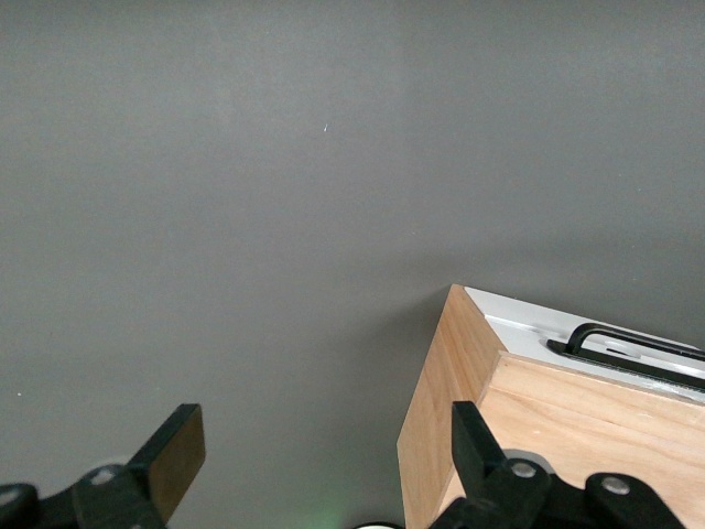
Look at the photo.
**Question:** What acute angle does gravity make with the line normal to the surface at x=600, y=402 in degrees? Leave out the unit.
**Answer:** 0

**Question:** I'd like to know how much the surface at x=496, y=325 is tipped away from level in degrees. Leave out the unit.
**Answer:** 90

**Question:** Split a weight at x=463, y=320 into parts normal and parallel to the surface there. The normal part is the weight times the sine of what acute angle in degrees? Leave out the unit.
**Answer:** 1

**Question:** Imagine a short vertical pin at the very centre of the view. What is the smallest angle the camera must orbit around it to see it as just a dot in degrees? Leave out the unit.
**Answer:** 15

